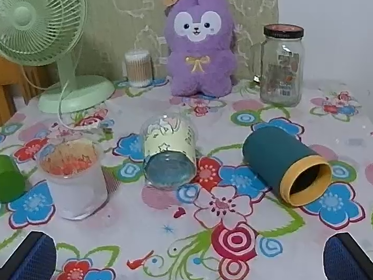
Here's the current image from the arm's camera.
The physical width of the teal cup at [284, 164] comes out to 65 mm.
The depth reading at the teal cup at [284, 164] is 338 mm.
